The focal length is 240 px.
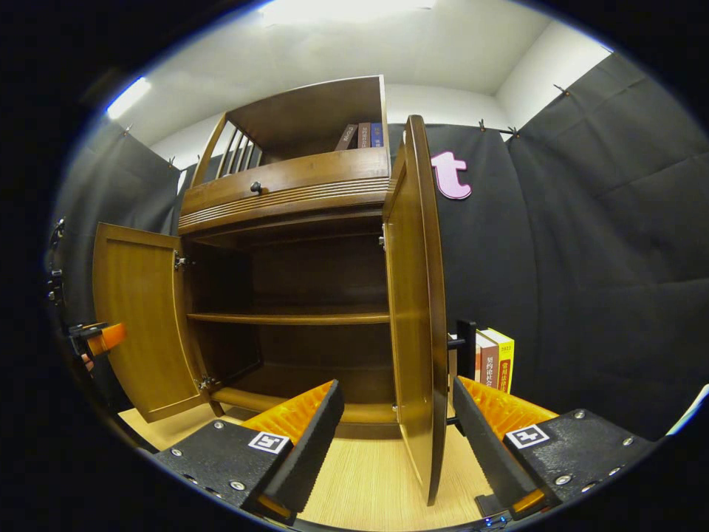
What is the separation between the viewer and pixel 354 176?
45.5 cm

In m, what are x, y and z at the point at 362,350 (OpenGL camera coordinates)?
(0.020, -0.342, -0.794)

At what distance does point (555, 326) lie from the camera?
705 millimetres

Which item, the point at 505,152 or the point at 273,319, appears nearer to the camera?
the point at 273,319

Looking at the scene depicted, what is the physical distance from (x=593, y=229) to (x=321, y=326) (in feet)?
3.665

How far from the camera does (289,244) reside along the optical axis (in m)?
0.854

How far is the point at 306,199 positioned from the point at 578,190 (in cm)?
99.2

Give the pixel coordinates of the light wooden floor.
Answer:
(362, 480)

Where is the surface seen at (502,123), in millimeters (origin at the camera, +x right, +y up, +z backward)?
(1247, 1500, -1432)

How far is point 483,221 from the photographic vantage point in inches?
36.21

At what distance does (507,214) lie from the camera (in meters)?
0.896

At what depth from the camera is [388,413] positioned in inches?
19.19

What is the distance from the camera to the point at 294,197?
0.475 meters

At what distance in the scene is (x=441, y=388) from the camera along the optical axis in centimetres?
13.5

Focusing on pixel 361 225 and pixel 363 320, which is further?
pixel 361 225

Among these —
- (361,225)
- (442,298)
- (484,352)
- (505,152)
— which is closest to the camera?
(442,298)

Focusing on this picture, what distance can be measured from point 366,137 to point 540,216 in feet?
2.810

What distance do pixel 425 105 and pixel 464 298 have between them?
1.910m
